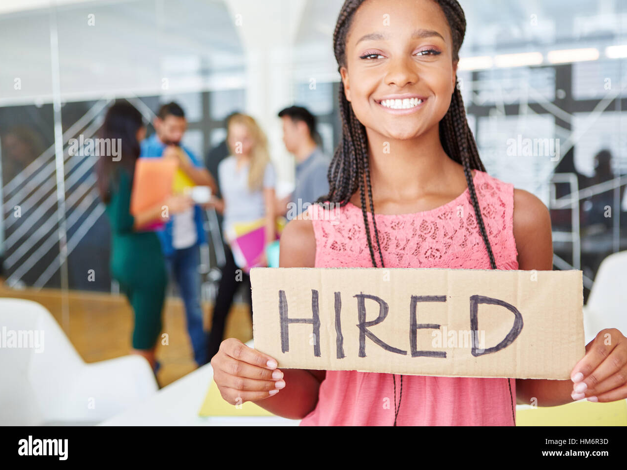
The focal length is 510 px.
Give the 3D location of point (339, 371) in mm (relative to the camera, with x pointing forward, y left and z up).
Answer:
(859, -44, -229)

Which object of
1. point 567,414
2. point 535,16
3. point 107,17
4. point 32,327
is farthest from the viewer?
point 107,17

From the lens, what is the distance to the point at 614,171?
317 centimetres

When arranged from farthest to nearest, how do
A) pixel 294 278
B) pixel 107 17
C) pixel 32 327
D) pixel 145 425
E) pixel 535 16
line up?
1. pixel 107 17
2. pixel 535 16
3. pixel 32 327
4. pixel 145 425
5. pixel 294 278

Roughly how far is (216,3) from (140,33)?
0.59 meters

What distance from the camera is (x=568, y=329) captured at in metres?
0.66

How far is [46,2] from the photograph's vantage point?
3.80 m

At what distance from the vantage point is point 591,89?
3126 millimetres

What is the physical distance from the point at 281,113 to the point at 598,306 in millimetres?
1960

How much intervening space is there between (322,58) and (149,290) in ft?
6.76

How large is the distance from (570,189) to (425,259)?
112 inches

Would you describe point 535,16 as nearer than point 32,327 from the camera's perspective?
No

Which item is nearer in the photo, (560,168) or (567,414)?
(567,414)

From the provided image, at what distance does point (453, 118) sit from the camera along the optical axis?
2.97 ft

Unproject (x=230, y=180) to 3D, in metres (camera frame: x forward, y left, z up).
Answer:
(3.26, 0.53, 0.35)

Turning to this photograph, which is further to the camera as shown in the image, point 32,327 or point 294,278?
point 32,327

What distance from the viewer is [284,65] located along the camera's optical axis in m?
3.74

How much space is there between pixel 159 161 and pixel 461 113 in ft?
8.00

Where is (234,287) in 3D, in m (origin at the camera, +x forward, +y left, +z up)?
(2.98, 0.46, -0.30)

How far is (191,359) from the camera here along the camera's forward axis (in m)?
3.45

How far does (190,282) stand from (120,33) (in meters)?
1.95

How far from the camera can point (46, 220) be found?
13.3ft

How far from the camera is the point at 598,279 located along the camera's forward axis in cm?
218
